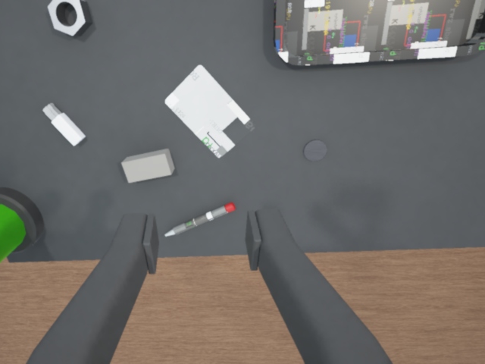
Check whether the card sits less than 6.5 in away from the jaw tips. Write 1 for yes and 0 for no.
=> 0
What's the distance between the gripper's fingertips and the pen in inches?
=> 10.3
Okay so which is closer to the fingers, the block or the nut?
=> block
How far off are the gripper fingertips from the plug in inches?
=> 11.2
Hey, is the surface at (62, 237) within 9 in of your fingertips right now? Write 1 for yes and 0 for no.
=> 0
